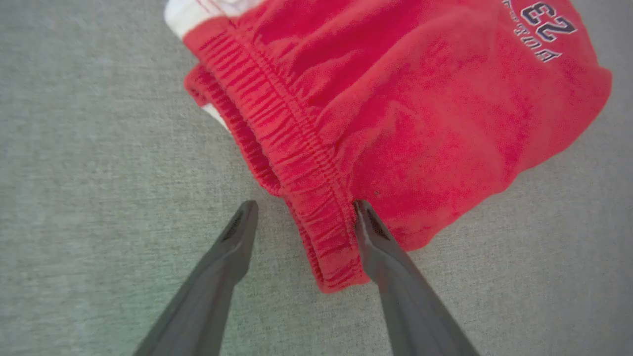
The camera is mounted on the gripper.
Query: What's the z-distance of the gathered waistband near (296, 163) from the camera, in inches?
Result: 4 inches
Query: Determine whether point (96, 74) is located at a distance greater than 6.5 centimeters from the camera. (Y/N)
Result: Y
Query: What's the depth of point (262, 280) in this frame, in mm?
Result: 102 millimeters
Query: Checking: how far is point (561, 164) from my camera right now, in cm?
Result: 17 centimeters
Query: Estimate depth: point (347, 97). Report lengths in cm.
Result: 11 centimeters
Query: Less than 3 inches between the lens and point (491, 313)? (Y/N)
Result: N
